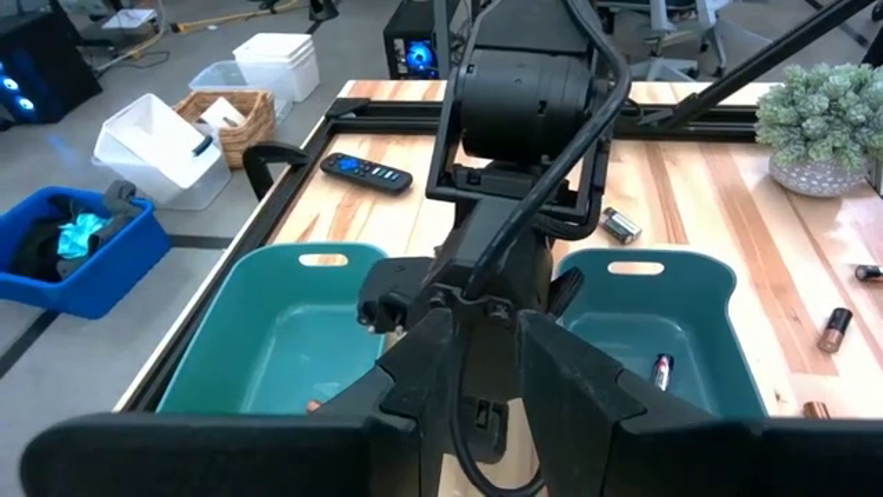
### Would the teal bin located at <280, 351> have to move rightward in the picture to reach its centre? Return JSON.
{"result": "yes"}

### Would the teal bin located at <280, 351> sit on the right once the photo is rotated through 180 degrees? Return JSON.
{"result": "yes"}

